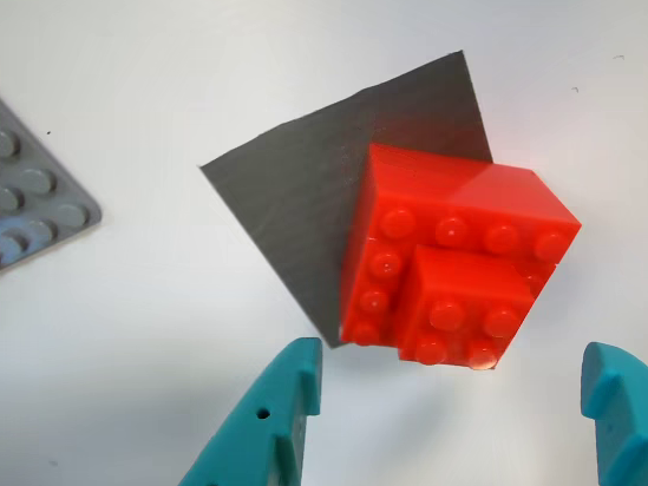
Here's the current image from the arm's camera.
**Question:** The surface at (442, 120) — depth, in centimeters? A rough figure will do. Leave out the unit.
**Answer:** 6

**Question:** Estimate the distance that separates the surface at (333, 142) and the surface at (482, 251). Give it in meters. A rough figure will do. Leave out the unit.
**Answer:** 0.03

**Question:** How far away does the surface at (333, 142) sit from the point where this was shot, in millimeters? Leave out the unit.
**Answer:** 65

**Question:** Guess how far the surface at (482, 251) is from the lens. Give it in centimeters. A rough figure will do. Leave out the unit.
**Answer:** 6

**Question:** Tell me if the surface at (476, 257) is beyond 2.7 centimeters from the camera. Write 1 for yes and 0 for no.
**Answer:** 1

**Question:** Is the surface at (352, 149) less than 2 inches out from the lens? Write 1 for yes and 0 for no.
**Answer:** 0

